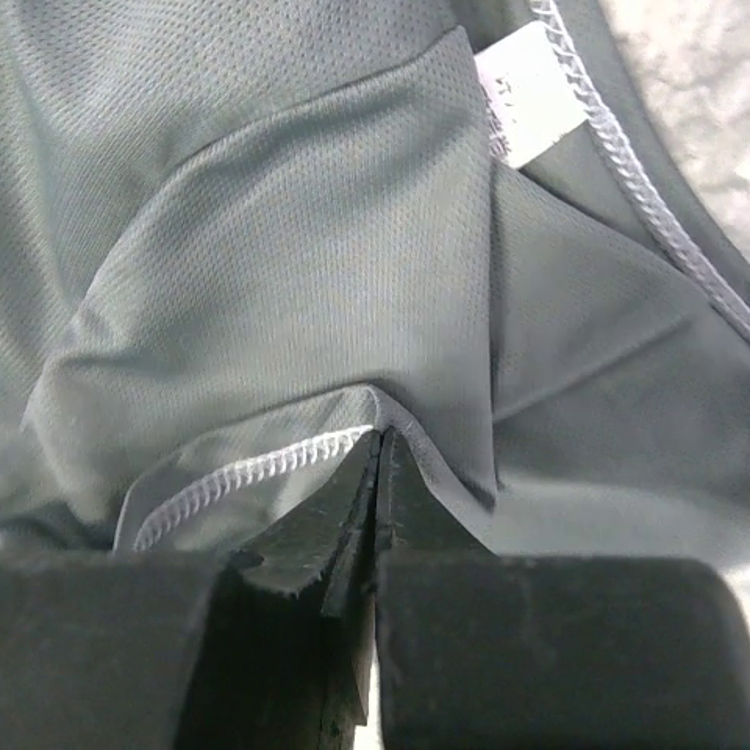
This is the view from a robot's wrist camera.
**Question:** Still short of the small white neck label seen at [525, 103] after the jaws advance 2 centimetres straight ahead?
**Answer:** yes

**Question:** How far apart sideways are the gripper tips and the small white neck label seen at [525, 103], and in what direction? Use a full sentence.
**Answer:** The lateral shift required before the jaws line up with the small white neck label seen at [525, 103] is 2.9 centimetres right.

